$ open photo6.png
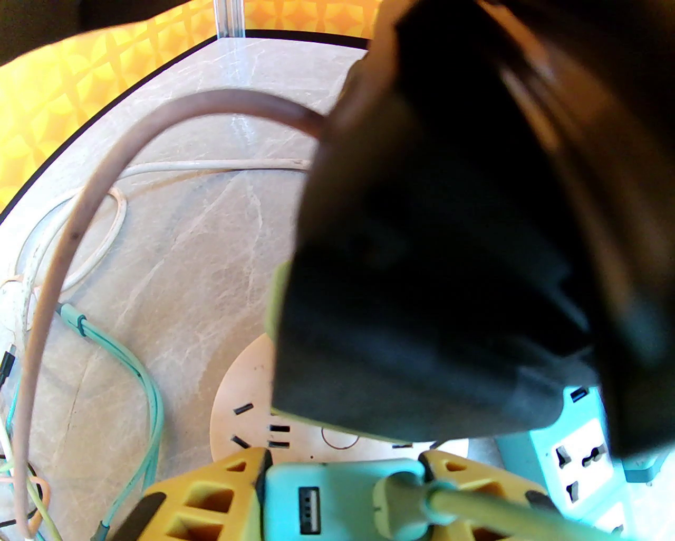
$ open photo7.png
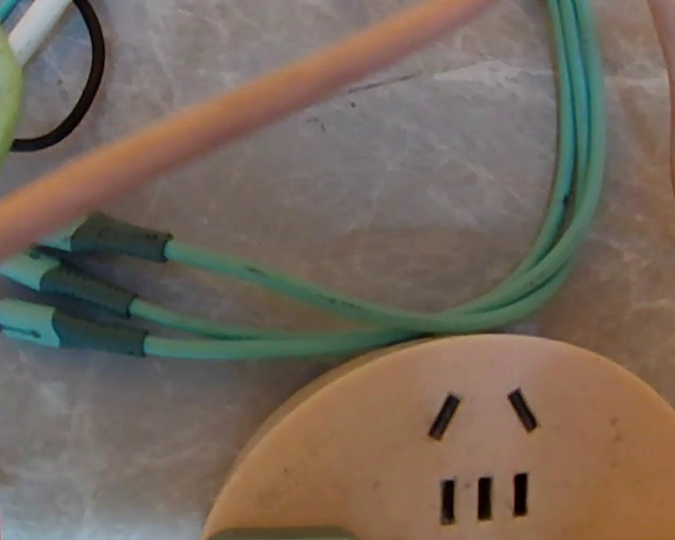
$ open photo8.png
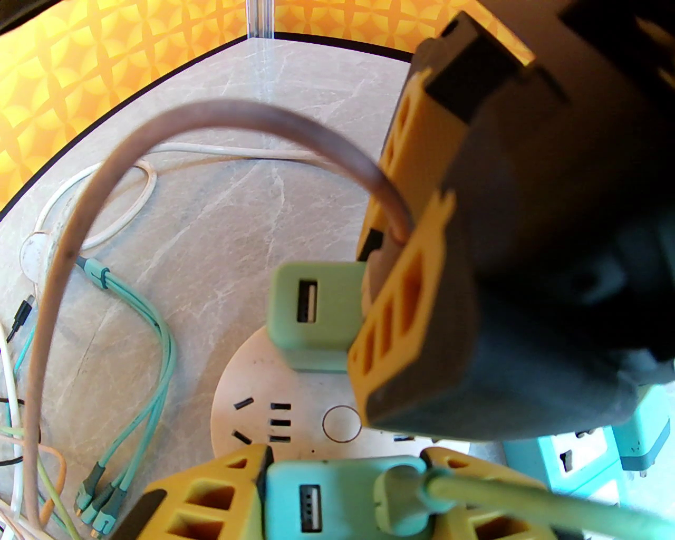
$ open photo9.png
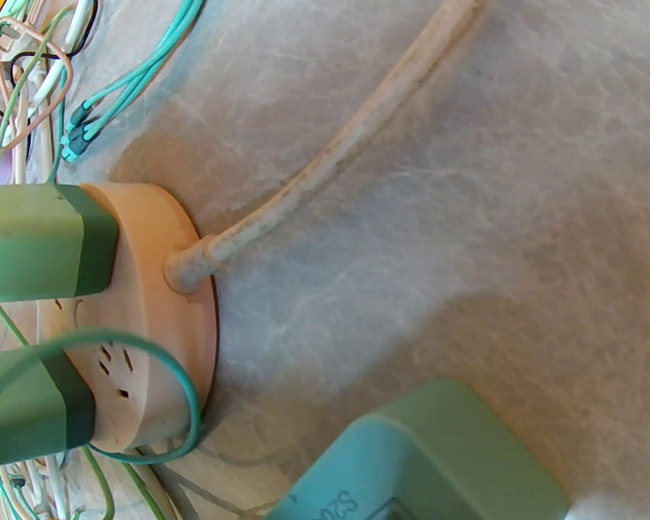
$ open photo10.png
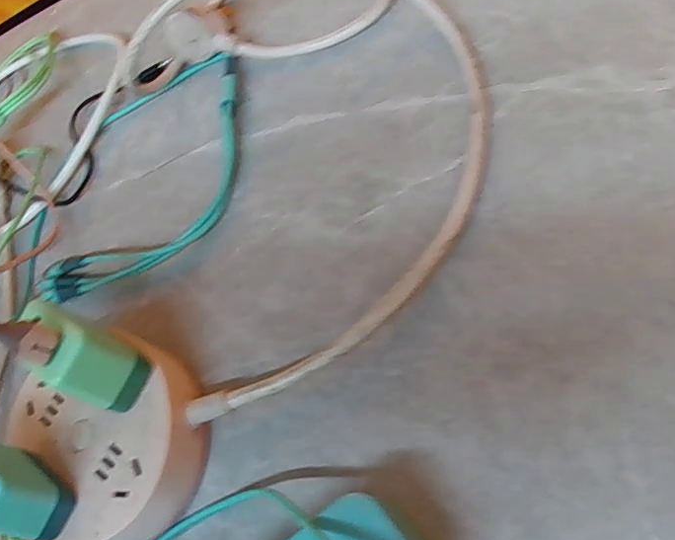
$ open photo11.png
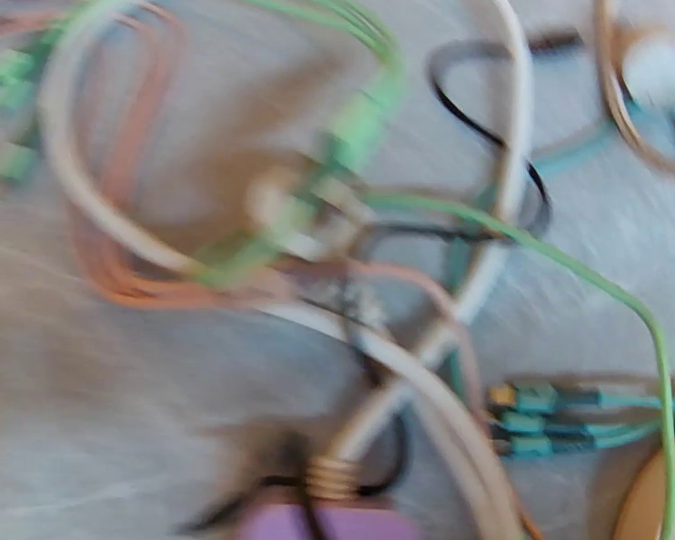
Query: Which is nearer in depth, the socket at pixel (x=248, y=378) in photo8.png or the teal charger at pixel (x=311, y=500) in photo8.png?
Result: The teal charger
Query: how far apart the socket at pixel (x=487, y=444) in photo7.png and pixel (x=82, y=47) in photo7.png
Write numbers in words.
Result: Eleven centimetres
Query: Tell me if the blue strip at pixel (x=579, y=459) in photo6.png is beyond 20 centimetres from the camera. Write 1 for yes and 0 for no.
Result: 0
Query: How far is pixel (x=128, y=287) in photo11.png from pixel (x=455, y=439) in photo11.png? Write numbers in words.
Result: Twelve centimetres
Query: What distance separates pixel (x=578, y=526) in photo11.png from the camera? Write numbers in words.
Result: Nineteen centimetres
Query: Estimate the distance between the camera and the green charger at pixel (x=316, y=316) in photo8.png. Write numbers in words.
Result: Nine centimetres
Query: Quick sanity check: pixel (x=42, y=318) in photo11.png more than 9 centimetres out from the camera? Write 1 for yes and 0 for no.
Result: 1
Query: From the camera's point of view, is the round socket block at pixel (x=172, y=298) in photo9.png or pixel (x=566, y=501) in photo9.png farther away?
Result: The round socket block at pixel (x=172, y=298) in photo9.png
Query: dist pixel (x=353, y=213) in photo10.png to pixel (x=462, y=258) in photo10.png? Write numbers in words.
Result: Six centimetres
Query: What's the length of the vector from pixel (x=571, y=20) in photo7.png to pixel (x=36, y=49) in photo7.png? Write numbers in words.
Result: Twelve centimetres
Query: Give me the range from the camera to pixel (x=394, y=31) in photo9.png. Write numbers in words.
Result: Twelve centimetres
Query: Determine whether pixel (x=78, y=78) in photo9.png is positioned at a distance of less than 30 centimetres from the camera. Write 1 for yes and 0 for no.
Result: 1
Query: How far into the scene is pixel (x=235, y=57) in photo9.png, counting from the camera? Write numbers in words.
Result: Sixteen centimetres
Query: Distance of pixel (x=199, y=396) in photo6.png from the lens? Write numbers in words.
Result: Fifteen centimetres
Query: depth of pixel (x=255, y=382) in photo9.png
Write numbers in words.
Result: Fifteen centimetres
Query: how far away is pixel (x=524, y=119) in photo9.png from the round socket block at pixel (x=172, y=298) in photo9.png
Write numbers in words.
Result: Eleven centimetres
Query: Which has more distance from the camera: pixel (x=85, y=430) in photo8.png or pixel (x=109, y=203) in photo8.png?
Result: Pixel (x=109, y=203) in photo8.png
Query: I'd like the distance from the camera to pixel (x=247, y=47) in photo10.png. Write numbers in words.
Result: Thirty-five centimetres
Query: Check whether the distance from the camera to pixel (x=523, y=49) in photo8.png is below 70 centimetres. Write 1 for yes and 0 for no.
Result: 1
